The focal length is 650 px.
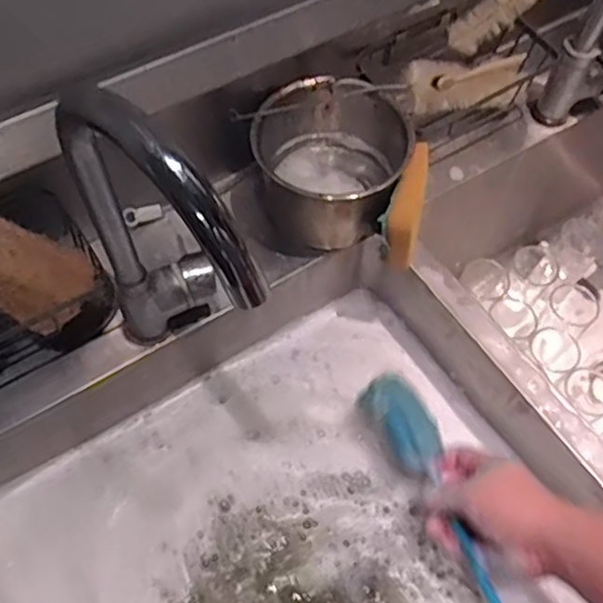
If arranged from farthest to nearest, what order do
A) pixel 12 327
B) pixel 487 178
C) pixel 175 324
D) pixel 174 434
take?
pixel 487 178 → pixel 174 434 → pixel 175 324 → pixel 12 327

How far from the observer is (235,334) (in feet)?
2.370

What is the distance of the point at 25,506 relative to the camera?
2.126 feet

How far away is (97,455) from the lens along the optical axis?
683mm

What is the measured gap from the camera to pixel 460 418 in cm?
71.2

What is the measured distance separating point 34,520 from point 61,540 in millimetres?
34

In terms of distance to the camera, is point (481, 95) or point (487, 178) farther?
point (487, 178)

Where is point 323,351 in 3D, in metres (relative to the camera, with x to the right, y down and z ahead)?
(0.025, 0.057, 0.749)

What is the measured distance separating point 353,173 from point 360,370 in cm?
21.8

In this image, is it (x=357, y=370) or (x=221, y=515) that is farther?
(x=357, y=370)

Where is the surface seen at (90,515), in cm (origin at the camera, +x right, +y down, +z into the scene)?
(-20.8, 21.1, 64.8)

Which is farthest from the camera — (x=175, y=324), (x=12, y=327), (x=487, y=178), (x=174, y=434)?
(x=487, y=178)

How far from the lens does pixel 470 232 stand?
96.3 cm

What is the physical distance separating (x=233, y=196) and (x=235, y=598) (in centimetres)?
40.6

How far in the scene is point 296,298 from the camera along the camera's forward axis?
2.369ft

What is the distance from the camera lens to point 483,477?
1.767ft

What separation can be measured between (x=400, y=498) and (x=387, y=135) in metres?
0.374

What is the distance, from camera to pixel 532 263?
37.96 inches

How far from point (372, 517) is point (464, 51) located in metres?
0.514

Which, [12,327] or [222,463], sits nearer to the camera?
[12,327]

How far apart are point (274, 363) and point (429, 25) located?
1.359ft

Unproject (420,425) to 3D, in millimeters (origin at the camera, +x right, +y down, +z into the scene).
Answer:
(112, 116, 617)

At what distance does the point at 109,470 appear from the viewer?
67.2cm
